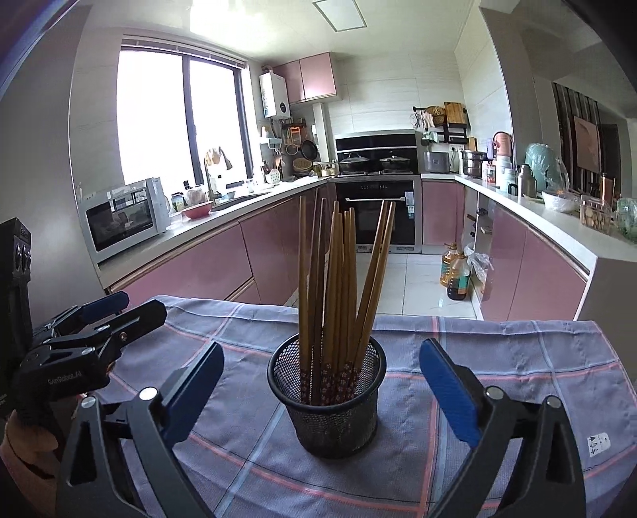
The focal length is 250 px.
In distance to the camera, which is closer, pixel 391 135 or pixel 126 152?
pixel 126 152

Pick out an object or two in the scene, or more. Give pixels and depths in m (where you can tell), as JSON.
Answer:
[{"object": "checked cloth", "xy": [498, 358], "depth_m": 0.231}, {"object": "microwave", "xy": [124, 213], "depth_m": 0.693}, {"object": "black mesh cup", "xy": [337, 428]}]

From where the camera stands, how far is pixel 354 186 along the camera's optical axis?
2.202 metres

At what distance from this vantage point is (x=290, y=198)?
166.9 centimetres

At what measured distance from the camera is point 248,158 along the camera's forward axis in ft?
7.083

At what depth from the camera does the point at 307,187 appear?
6.087ft

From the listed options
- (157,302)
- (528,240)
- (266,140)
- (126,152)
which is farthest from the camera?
(266,140)

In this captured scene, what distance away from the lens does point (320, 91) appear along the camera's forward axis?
6.840 ft

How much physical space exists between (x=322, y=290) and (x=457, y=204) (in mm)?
2229

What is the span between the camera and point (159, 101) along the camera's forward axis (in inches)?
43.26

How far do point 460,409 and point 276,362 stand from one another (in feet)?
0.470

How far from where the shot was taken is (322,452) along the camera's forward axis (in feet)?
0.578

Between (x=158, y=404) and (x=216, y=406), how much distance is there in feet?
0.717

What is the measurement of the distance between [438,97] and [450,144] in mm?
575

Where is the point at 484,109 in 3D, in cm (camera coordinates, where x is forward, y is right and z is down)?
(135.6, 140.9, -141.6)

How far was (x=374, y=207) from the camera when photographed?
88.04 inches

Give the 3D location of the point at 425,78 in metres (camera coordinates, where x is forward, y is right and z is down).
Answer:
(1.844, 1.174, -2.182)

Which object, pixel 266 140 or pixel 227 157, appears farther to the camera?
pixel 266 140
